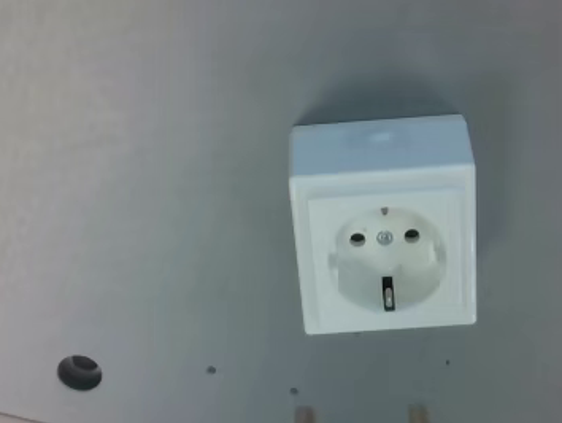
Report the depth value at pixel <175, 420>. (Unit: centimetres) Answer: 40.8 centimetres
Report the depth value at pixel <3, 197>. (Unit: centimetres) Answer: 37.2 centimetres
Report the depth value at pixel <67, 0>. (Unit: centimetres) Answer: 34.1 centimetres
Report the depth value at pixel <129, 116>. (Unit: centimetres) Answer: 35.5 centimetres
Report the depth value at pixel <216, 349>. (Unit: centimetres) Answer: 39.2 centimetres
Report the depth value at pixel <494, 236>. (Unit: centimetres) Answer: 36.5 centimetres
